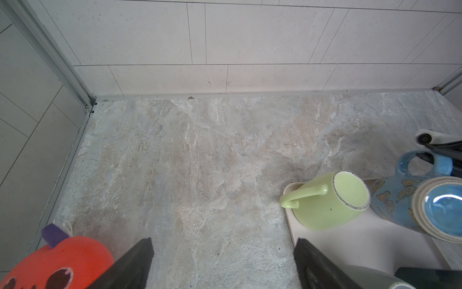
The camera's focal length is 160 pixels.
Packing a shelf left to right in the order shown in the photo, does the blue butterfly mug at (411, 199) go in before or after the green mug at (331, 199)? After.
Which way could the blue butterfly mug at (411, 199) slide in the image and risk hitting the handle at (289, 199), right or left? Left.
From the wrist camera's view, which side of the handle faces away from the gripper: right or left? Right.
